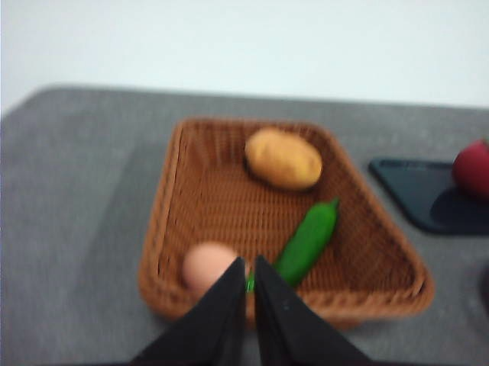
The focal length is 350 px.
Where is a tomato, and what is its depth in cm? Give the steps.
Location: (471, 164)
Opposite edges: (470, 144), (470, 194)
Span in the image = 194 - 144 = 50 px
Real span: about 6.5 cm
Distance = focal length * real span / span in the image = 350 * 6.5 / 50 = 45.5 cm
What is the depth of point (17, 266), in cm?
29.2
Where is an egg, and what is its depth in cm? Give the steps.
Location: (209, 258)
Opposite edges: (186, 284), (222, 243)
Span in the image = sqrt((222 - 186)^2 + (284 - 243)^2) = 55 px
Real span: about 4.2 cm
Distance = focal length * real span / span in the image = 350 * 4.2 / 55 = 26.7 cm
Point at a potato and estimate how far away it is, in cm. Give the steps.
Location: (280, 158)
Opposite edges: (245, 148), (321, 170)
Span in the image = sqrt((321 - 245)^2 + (170 - 148)^2) = 79 px
Real span: about 9.0 cm
Distance = focal length * real span / span in the image = 350 * 9.0 / 79 = 39.9 cm
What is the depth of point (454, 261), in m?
0.350
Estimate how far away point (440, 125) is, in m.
0.685
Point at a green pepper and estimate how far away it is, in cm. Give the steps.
Location: (302, 249)
Opposite edges: (296, 230), (323, 248)
Span in the image = sqrt((323 - 296)^2 + (248 - 230)^2) = 32 px
Real span: about 2.8 cm
Distance = focal length * real span / span in the image = 350 * 2.8 / 32 = 30.6 cm
